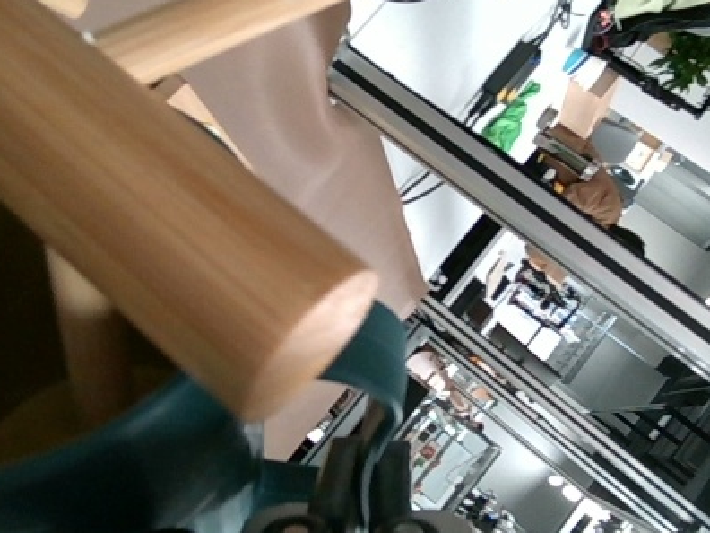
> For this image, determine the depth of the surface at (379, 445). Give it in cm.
14.5
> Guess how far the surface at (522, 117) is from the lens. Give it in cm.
143.2
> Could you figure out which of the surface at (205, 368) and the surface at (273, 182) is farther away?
surface at (273, 182)
